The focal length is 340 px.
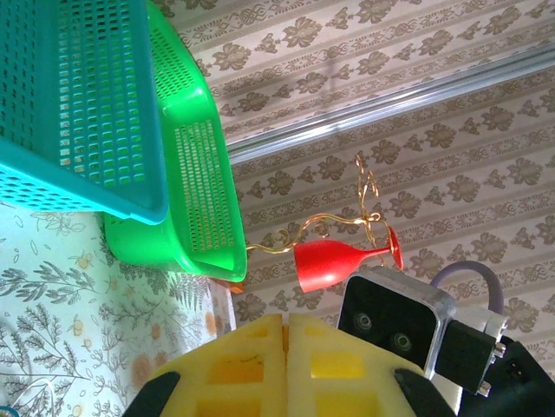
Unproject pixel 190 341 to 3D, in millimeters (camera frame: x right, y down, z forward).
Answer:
(-134, 197, 500)

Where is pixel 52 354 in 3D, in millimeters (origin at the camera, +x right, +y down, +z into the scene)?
(-186, 119, 272)

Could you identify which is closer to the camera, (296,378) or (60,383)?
(296,378)

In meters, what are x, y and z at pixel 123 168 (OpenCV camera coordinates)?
(-0.148, -0.039, 0.316)

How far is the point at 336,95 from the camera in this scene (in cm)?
79.7

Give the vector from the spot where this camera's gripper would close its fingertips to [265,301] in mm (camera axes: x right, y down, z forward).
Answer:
(-36, 178, 682)

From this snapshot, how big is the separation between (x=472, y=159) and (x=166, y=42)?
0.688 metres

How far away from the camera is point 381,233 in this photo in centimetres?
77.2

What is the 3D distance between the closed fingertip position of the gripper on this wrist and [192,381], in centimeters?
3.7

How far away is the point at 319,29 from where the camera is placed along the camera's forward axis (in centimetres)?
60.7

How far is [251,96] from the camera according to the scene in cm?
73.4

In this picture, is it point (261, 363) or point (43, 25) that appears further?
point (43, 25)

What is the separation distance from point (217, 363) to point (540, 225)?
2.809 feet

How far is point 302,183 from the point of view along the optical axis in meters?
0.847

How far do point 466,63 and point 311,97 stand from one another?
0.376 meters

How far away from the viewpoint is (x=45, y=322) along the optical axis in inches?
10.80

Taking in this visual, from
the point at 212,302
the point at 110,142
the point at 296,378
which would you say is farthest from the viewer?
the point at 212,302

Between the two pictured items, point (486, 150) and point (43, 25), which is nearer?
point (43, 25)

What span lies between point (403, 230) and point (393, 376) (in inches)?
29.56

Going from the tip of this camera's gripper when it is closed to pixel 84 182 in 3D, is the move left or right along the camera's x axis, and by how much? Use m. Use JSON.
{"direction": "left", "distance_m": 0.123}

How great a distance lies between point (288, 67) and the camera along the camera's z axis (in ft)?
2.214

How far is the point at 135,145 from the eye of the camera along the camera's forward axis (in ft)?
1.063

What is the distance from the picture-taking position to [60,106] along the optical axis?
338mm

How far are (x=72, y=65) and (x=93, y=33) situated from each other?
48 mm

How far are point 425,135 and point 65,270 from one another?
0.785 meters

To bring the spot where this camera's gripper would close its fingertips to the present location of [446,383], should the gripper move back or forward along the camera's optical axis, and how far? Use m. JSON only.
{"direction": "forward", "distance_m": 0.047}

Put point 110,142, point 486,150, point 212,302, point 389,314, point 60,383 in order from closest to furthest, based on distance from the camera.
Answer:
1. point 389,314
2. point 60,383
3. point 110,142
4. point 212,302
5. point 486,150
